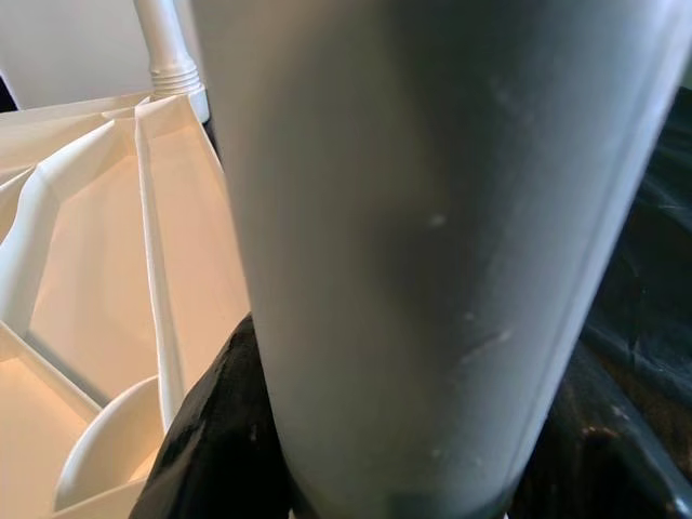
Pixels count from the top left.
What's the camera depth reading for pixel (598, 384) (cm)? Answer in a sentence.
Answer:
Measured from the camera, pixel (598, 384) is 6.1 centimeters away.
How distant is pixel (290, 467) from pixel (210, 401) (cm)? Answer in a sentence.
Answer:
Taking depth into account, pixel (210, 401) and pixel (290, 467) are 1.5 centimeters apart.
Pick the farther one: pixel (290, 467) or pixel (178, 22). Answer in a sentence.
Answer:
Of the two, pixel (290, 467) and pixel (178, 22), the farther is pixel (178, 22).
